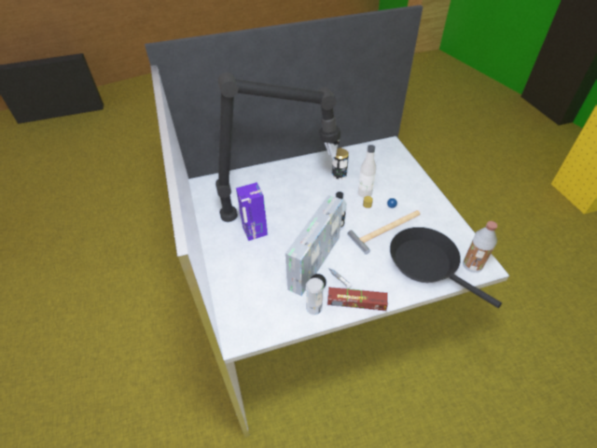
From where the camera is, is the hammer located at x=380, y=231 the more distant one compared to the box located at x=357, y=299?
yes
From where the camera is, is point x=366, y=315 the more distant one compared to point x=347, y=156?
no
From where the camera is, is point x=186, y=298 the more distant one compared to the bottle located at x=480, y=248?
yes
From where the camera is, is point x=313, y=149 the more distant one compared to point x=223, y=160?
yes
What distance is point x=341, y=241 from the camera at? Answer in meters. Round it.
1.5
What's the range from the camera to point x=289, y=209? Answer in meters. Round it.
1.6
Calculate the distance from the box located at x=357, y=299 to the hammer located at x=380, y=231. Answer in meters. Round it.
0.3
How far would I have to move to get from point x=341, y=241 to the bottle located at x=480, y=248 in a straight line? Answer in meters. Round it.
0.5
